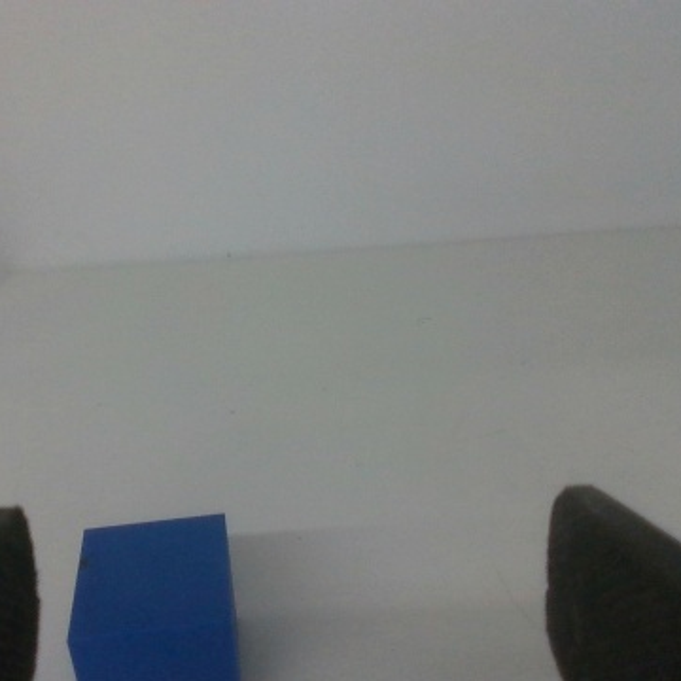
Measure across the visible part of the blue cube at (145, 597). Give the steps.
Physical span ≈ 5.2 cm
Endpoints: (74, 597), (233, 597)
Span in the image = 233 − 74 = 159 px
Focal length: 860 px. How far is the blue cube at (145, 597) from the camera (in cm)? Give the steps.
Depth = focal length × physical span / span in the image = 860 × 5.2 / 159 = 28.1 cm
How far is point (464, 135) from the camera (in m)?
0.61
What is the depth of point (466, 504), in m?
0.39
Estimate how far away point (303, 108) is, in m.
0.60
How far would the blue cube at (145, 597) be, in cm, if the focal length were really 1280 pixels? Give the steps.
Depth = focal length × physical span / span in the image = 1280 × 5.2 / 159 = 41.9 cm
